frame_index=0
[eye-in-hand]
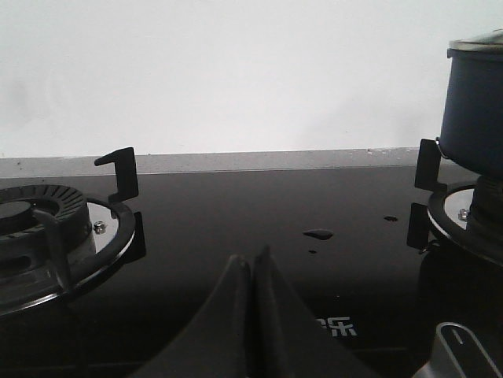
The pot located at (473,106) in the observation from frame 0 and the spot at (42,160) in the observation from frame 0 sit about 522 mm from each other.
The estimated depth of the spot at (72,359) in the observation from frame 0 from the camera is 208 mm.
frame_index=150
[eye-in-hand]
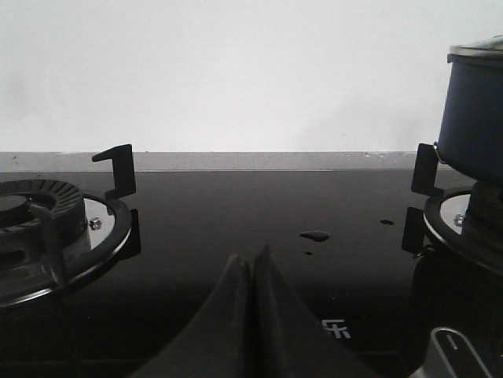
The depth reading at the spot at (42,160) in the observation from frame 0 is 541 mm.
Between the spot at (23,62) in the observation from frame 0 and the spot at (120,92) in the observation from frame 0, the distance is 124 mm.
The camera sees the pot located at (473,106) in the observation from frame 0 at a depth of 280 mm.
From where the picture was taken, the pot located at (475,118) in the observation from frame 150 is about 280 mm away.
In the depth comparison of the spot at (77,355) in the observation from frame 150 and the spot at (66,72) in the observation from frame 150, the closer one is the spot at (77,355) in the observation from frame 150.
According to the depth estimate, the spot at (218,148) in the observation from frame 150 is 564 mm from the camera.
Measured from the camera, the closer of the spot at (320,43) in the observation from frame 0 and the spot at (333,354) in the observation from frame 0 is the spot at (333,354) in the observation from frame 0.
